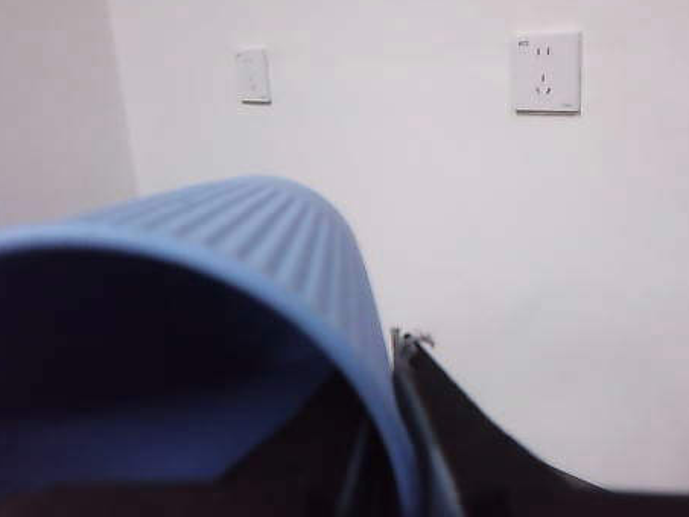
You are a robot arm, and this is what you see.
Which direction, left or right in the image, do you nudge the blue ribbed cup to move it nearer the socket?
right
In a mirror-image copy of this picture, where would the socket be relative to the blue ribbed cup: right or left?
left
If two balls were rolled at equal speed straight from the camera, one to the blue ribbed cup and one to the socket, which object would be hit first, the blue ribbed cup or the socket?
the blue ribbed cup
